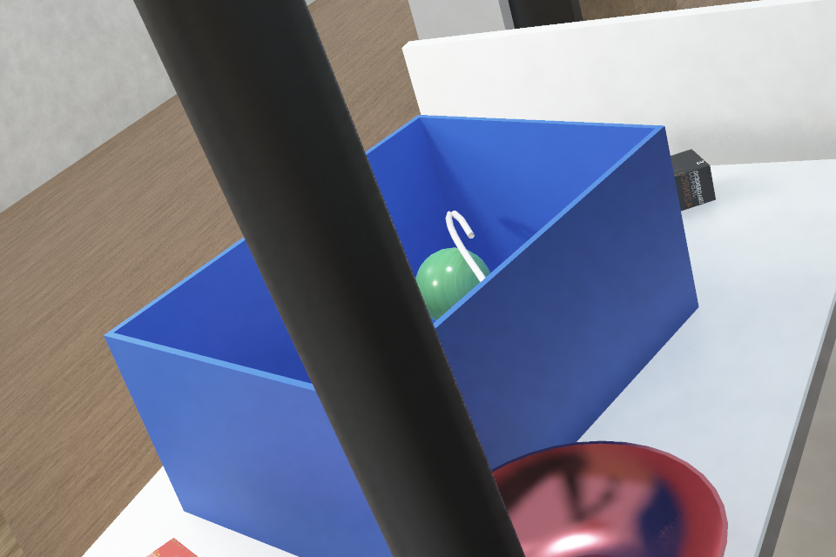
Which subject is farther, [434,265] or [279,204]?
[434,265]

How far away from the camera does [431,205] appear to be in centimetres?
115.7

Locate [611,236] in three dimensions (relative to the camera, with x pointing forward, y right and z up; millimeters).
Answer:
(928, 147, 32)

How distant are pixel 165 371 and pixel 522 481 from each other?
26.4 cm

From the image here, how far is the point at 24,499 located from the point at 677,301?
2.07 metres

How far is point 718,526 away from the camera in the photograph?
2.426 feet

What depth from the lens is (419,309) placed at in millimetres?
495

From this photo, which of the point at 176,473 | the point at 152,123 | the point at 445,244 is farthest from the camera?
the point at 152,123

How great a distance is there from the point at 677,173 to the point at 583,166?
18.8 cm

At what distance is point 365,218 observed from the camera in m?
0.46

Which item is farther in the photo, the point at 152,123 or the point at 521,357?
the point at 152,123

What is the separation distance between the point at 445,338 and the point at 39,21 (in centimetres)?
414.8

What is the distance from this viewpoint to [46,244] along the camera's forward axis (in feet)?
13.24

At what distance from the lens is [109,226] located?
402.9 cm

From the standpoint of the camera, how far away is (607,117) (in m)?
1.37

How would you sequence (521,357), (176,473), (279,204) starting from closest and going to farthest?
(279,204), (521,357), (176,473)

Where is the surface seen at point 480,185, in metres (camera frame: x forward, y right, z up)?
(1.126, 0.057, 0.085)

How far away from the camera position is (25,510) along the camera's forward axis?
2671 mm

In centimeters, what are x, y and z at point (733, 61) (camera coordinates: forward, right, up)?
(127.2, 32.7, 22.5)

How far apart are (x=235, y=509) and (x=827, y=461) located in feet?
2.81

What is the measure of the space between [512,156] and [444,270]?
131mm

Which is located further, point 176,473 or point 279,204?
point 176,473

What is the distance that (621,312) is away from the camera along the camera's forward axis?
95.1 cm
